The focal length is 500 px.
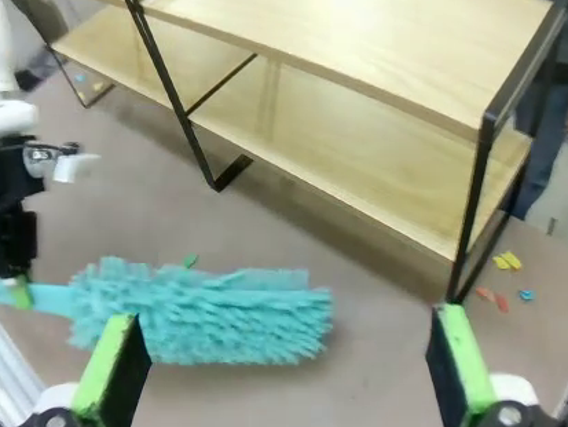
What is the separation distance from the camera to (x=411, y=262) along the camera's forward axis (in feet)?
2.143

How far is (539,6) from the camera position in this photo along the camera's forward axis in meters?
0.390

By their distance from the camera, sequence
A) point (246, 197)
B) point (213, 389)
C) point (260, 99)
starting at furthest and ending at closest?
point (246, 197) > point (260, 99) > point (213, 389)

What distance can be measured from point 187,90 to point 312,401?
0.452 metres

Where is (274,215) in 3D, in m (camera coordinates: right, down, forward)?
(-0.014, 0.003, 0.735)

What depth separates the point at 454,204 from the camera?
50.7 centimetres

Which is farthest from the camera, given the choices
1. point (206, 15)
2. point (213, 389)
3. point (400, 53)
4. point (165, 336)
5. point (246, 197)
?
point (246, 197)

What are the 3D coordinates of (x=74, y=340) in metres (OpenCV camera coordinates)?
(-0.225, 0.139, 0.495)

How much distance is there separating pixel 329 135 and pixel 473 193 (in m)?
0.255

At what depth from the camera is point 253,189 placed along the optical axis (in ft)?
2.526

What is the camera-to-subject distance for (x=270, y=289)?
1.795 ft

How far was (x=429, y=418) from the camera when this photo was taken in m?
0.532

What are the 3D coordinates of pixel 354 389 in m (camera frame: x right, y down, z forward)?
(0.085, 0.211, 0.570)

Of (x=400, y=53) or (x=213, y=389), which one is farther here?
(x=213, y=389)

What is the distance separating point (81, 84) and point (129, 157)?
0.303 m

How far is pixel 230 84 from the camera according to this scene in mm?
682

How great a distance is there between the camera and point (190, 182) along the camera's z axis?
2.632ft

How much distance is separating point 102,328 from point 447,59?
41.7cm

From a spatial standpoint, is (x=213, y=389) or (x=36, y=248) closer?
(x=36, y=248)

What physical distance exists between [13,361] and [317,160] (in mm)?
684

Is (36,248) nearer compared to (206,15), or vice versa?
(206,15)

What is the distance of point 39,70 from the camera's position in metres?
2.595

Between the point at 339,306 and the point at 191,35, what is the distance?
1.595 feet
